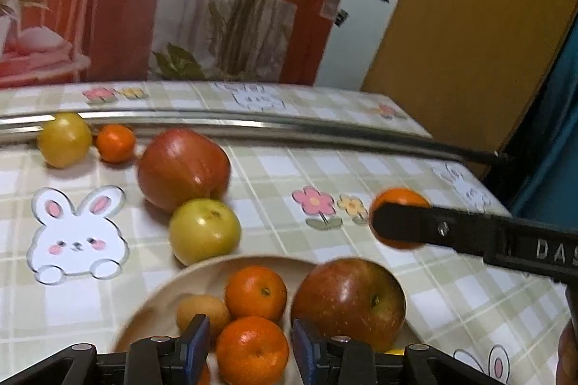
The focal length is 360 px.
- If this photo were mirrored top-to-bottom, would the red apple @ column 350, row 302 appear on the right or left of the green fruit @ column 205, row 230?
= right
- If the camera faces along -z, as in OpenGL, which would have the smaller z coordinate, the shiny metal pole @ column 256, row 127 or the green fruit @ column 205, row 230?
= the shiny metal pole
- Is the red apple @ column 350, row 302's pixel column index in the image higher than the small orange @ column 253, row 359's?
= yes
